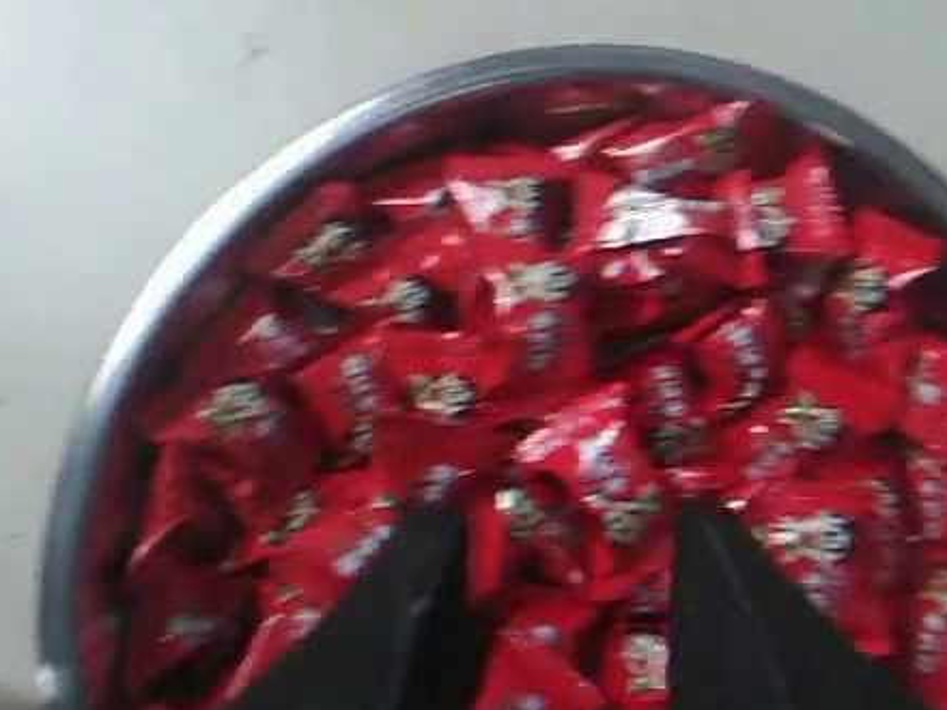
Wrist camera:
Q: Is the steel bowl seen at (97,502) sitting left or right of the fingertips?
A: left
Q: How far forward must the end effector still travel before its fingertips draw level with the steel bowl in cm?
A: 10.8 centimetres
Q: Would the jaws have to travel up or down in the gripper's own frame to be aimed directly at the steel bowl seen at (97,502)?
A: down
